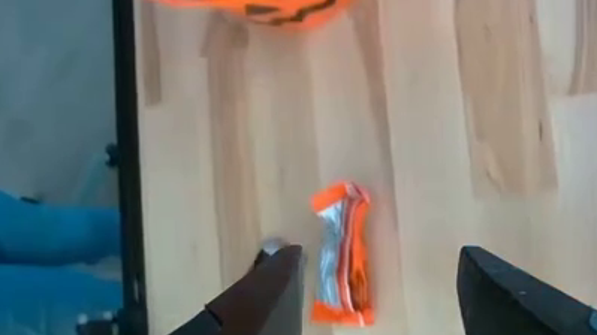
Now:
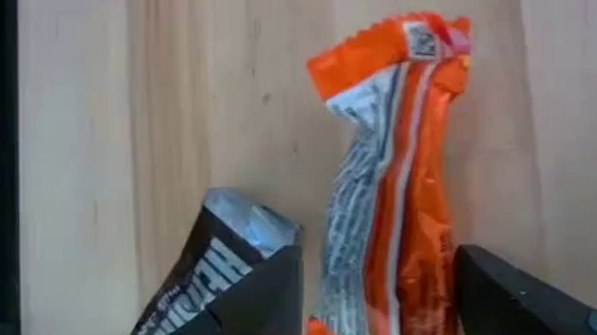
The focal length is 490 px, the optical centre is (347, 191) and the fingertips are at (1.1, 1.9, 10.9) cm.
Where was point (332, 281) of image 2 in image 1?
[324, 279]
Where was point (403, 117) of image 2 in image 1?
[347, 220]
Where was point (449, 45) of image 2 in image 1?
[361, 195]
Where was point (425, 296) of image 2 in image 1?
[358, 283]
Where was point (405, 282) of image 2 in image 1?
[351, 280]
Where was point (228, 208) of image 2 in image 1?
[273, 249]
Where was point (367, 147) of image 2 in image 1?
[333, 230]
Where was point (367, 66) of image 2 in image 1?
[333, 199]
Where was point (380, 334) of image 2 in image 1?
[343, 298]
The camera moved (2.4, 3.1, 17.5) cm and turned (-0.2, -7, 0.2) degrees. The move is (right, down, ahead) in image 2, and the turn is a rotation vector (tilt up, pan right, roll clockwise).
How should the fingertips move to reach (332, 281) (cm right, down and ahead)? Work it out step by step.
Match in image 1: (324, 279)
Lens distortion: small
Corrected for the turn = (324, 279) rotated by (0.2, 7, -0.2) degrees = (384, 277)
Disparity in x = 384 - 332 = 52 px
Pixels from centre = 384 - 347 = 37 px
Depth = (focal length * move right - pixels from centre * move ahead) / disparity = (490 * 2.4 - 37 * 17.5) / 52 = (1176 - 647.5) / 52 = 528.5 / 52 = 10.2 cm
Right of the camera = (x - centre x) * depth / focal length = (332 - 347) * 10.2 / 490 = -0.3 cm
Down from the camera = (y - centre y) * depth / focal length = (281 - 191) * 10.2 / 490 = 1.9 cm
Offset = (right, down, depth) - fingertips = (-0.3, 1.9, 10.2) - (1.1, 1.9, 10.9) = (-1.4, 0.0, -0.7) cm
Would closing now pinch that exact spot? yes
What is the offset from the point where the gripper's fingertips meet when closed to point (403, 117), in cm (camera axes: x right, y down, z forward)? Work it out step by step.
Match in image 1: (347, 220)
Lens distortion: small
Corrected for the turn = (347, 220) rotated by (0.2, 7, -0.2) degrees = (407, 218)
Disparity in y = 218 - 117 = 101 px
Pixels from centre = 218 - 191 = 27 px
Depth = (focal length * move down - pixels from centre * move ahead) / disparity = (490 * 3.1 - 27 * 17.5) / 101 = (1519 - 472.5) / 101 = 1046.5 / 101 = 10.4 cm
Right of the camera = (x - centre x) * depth / focal length = (403 - 347) * 10.4 / 490 = 1.2 cm
Down from the camera = (y - centre y) * depth / focal length = (117 - 191) * 10.4 / 490 = -1.6 cm
Offset = (right, down, depth) - fingertips = (1.2, -1.6, 10.4) - (1.1, 1.9, 10.9) = (0.1, -3.5, -0.5) cm
Would closing now pinch that exact spot? no
